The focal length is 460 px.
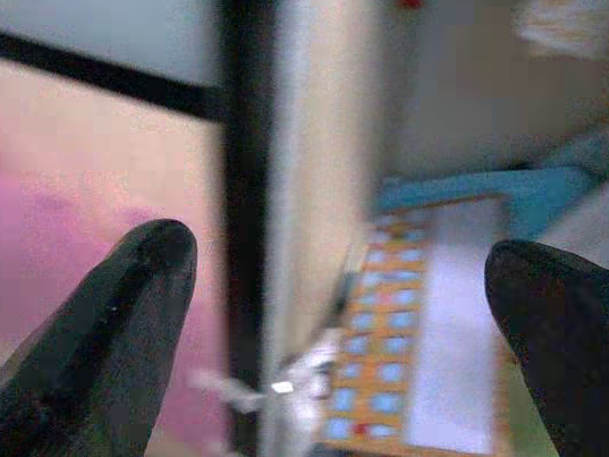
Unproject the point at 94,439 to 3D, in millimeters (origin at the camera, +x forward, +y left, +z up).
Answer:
(61, 27, -28)

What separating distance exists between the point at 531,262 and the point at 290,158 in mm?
227

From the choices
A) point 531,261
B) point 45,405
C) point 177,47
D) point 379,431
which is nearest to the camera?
point 45,405

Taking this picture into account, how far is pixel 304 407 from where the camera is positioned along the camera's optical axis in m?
0.56

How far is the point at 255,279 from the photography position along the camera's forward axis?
1.176 ft

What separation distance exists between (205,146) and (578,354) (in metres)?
0.25

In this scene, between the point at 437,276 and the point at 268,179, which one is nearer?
the point at 268,179

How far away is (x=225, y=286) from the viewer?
1.199 feet

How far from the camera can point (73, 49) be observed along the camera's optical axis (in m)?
0.30

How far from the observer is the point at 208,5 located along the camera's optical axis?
9.31 inches

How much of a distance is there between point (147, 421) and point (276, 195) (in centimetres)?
23.9

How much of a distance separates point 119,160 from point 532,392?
314mm

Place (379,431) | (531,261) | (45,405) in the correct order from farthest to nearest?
(379,431)
(531,261)
(45,405)

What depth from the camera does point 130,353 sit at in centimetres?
6.8

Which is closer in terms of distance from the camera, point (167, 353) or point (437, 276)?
point (167, 353)

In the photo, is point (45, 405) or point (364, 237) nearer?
point (45, 405)

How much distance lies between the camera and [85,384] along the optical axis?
0.189 feet

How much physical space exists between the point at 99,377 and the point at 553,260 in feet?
0.25

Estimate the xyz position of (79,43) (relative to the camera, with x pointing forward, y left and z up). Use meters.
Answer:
(0.293, 0.142, 0.117)

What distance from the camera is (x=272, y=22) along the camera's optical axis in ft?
0.80

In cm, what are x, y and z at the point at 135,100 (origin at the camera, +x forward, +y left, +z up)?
(29.4, 10.7, 8.1)

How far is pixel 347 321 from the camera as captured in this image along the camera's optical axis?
62.3cm

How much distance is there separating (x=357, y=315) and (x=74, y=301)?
1.888 feet
